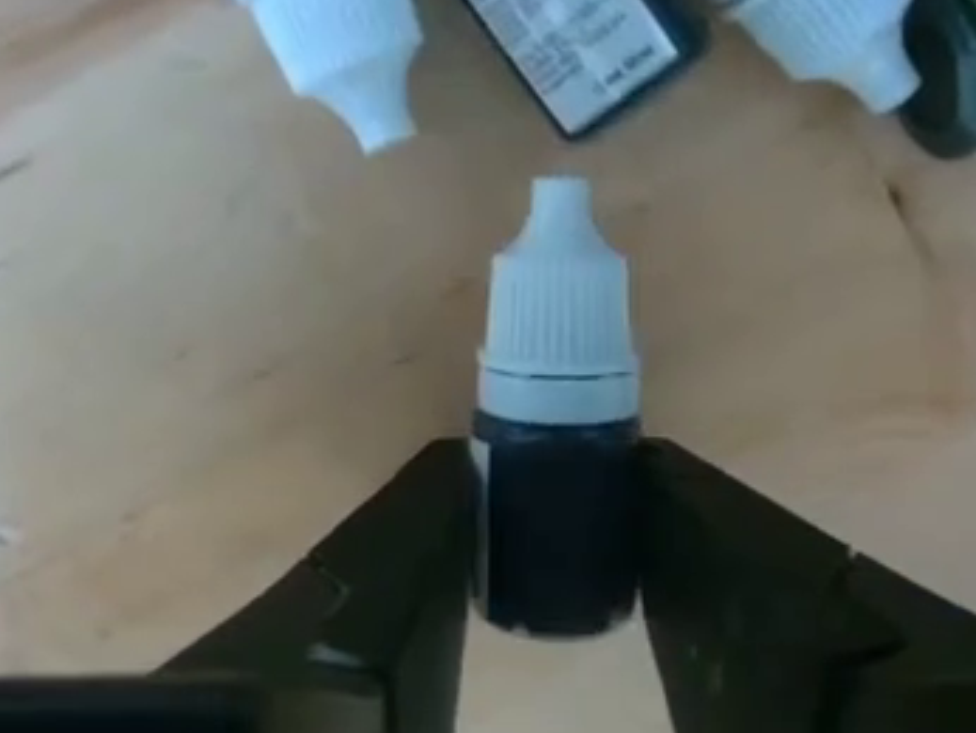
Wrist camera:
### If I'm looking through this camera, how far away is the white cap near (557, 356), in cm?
I'd say 10 cm.

